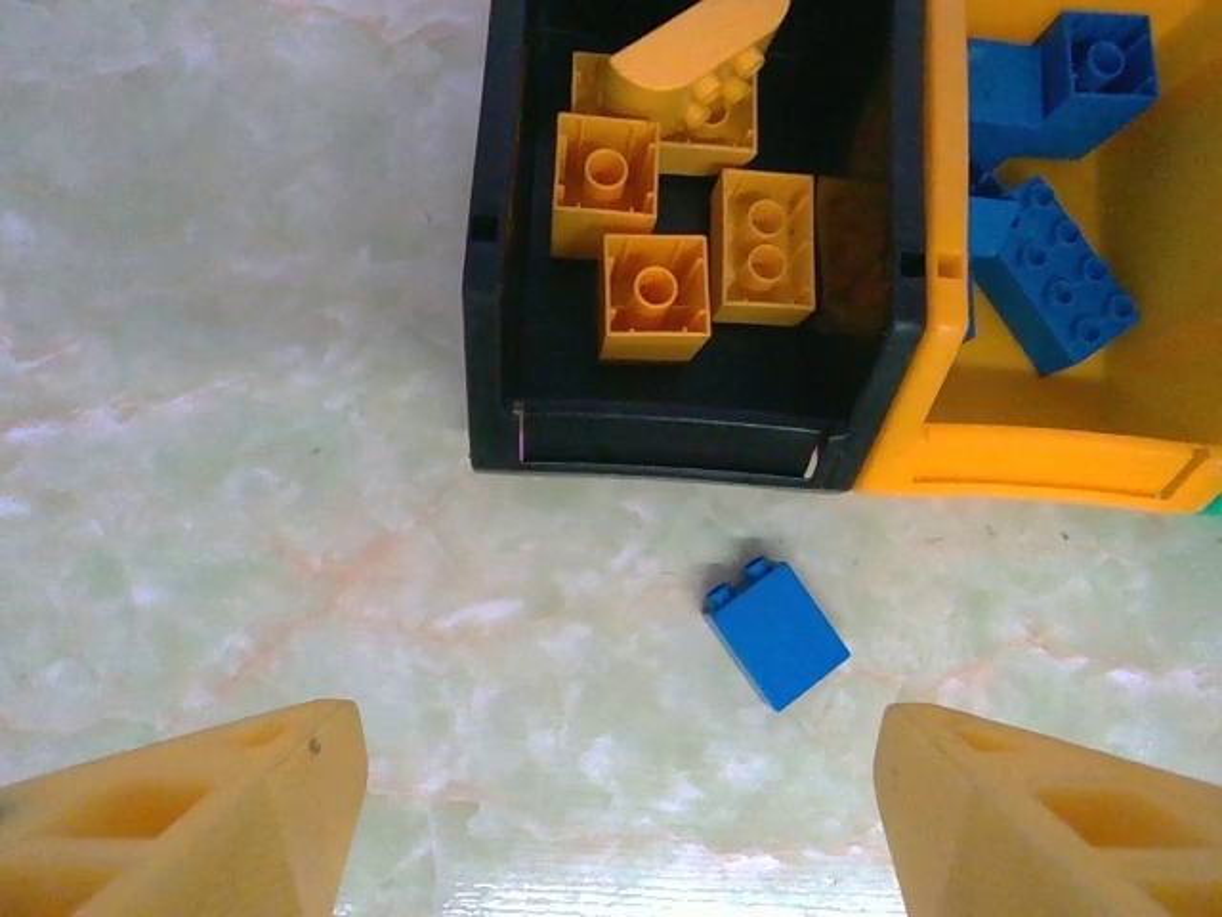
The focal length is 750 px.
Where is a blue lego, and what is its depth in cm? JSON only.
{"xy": [787, 648], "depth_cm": 24.6}
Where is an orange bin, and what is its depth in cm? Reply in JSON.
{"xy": [1159, 373], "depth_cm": 25.8}
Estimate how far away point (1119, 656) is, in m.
0.27
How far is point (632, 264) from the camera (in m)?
0.23
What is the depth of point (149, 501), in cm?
24.7
